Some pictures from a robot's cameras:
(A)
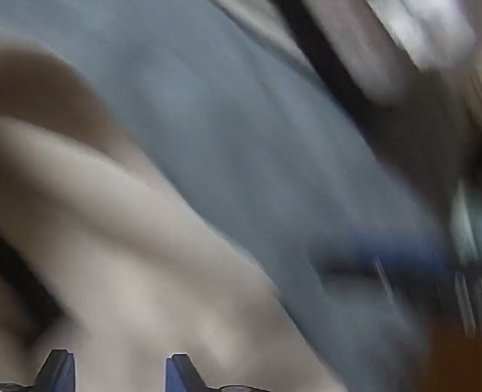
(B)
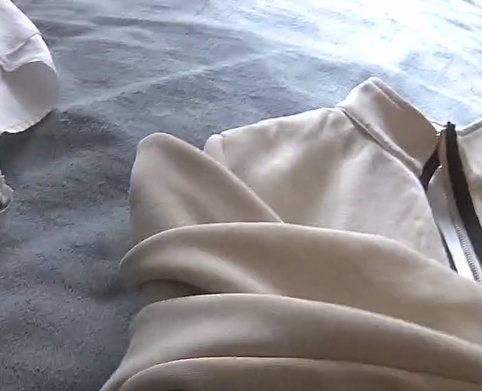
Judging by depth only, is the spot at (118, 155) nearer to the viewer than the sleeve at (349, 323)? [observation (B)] No
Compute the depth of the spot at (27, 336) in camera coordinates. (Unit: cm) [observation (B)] It's roughly 22.6 centimeters from the lens.
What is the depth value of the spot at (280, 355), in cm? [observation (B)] Maybe 17.9 centimeters.
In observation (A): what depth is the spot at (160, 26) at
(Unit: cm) About 33.8 centimeters from the camera.
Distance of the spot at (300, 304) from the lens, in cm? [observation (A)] Estimated at 30.0 centimeters.
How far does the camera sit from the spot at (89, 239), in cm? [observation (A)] Around 21.3 centimeters.
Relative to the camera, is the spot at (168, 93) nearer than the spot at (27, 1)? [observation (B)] Yes
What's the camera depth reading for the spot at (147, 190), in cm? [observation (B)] 25.7 centimeters or so.
